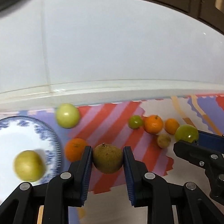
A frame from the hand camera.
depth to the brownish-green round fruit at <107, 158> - 0.102 meters.
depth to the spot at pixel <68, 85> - 0.282 meters.
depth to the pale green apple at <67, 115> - 0.244 meters.
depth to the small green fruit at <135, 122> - 0.271 meters.
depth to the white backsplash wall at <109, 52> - 0.256 meters.
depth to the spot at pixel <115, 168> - 0.105 meters.
